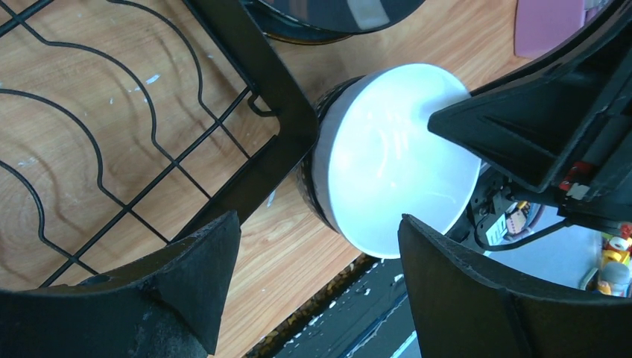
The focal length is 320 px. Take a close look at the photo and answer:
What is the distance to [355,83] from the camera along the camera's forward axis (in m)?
0.19

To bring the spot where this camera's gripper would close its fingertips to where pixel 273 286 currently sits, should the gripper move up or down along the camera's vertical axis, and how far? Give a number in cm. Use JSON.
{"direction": "down", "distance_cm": 6.9}

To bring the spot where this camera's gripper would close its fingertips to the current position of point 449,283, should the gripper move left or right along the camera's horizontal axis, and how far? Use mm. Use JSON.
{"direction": "right", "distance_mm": 38}

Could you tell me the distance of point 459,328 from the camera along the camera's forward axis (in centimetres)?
8.5

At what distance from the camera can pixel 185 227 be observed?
0.22m

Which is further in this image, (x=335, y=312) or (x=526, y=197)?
(x=526, y=197)

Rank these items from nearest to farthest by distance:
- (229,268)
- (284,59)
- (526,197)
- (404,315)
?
1. (229,268)
2. (284,59)
3. (404,315)
4. (526,197)

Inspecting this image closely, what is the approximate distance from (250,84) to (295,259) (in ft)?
0.48

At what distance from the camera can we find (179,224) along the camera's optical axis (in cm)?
21.7

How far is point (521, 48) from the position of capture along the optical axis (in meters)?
0.39

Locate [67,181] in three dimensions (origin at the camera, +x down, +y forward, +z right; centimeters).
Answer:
(0.0, 17.9, -14.3)

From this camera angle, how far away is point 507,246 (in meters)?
0.38

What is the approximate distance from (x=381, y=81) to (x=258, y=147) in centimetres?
10.6

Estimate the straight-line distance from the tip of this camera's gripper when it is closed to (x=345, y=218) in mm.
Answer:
39

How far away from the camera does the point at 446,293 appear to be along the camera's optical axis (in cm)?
9.3

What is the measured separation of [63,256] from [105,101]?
0.09 meters

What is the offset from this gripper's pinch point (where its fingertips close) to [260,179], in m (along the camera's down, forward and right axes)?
(-0.019, 0.044, -0.035)

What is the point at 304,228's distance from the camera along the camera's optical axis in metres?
0.27

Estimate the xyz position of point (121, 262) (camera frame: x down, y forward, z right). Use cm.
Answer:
(5.0, 20.1, -12.6)

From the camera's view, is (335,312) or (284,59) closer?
(284,59)

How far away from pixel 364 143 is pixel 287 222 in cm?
10.6

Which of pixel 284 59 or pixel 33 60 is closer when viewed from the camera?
pixel 33 60

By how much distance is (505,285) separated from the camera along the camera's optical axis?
0.237ft

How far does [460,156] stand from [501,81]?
0.05 meters

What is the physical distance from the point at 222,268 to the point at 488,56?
38.3 cm

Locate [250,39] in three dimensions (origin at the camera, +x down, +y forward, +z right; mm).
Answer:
(-73, 165, -37)

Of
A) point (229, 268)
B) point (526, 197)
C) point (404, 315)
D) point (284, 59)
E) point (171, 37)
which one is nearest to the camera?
point (229, 268)
